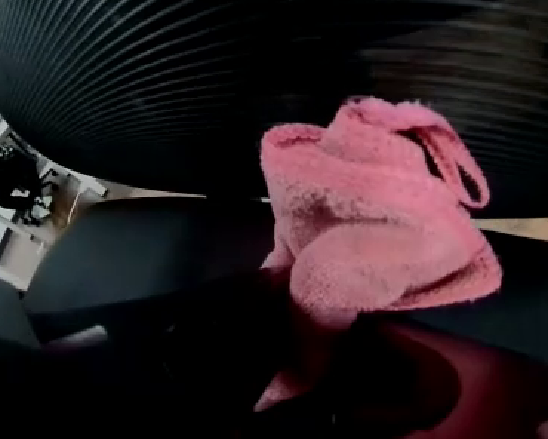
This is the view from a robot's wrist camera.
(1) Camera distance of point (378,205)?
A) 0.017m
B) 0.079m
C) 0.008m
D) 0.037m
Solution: B) 0.079m
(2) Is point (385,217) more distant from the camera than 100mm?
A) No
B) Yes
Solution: A) No
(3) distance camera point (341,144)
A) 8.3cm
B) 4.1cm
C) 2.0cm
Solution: A) 8.3cm
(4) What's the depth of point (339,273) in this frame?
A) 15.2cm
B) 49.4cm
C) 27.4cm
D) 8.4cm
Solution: D) 8.4cm
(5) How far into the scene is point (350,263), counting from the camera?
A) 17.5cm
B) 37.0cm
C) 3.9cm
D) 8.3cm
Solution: D) 8.3cm
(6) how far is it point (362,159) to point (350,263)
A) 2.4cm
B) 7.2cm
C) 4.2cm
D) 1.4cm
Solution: C) 4.2cm
